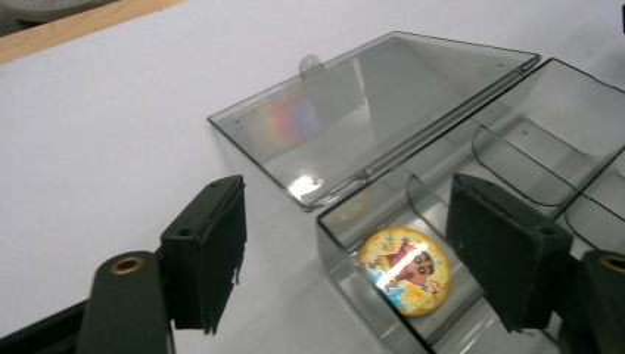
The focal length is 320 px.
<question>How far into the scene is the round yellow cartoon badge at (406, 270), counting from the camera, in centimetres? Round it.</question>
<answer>Estimated at 15 centimetres.</answer>
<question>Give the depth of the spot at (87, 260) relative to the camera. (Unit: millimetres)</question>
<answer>Somewhere near 167 millimetres.</answer>
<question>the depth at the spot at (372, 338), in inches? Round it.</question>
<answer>Somewhere near 6 inches.</answer>
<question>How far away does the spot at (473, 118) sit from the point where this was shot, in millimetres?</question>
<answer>I'd say 223 millimetres.</answer>
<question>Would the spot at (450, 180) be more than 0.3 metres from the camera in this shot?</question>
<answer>no</answer>
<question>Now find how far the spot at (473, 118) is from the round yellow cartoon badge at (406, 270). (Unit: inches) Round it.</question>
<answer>5 inches</answer>
